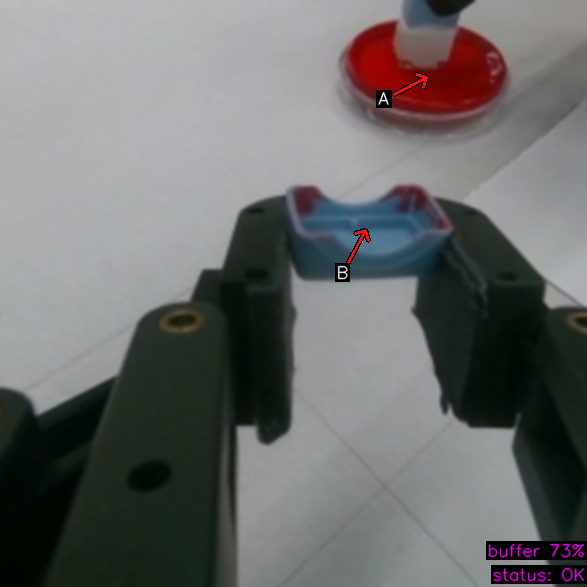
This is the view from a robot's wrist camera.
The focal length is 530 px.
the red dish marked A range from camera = 24.7 cm
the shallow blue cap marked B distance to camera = 10.4 cm
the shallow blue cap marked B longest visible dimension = 3.0 cm
